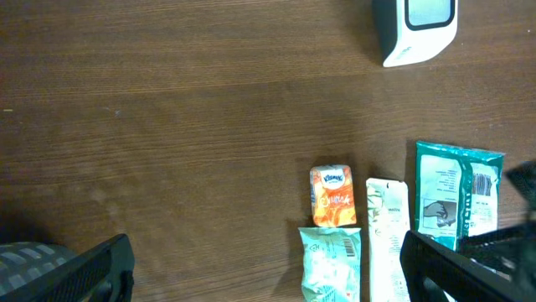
To slide the barcode @ (481, 179) away from the pale green plastic packet @ (332, 244), which way do I push it, right or left, from the camera's view? right
To place a cup beside the barcode @ (481, 179) on the side away from the pale green plastic packet @ (332, 244), should it go left or right of the barcode @ (481, 179) in the image? right
